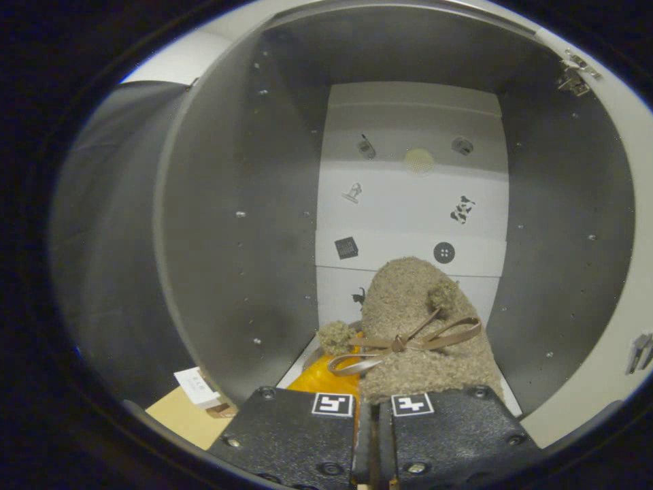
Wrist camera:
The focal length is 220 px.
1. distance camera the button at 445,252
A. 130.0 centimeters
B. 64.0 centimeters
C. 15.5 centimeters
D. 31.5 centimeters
D.
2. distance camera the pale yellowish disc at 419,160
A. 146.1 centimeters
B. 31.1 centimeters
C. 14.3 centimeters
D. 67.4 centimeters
B.
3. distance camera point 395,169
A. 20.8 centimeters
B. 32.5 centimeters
B.
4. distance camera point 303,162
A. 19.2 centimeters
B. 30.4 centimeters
B.
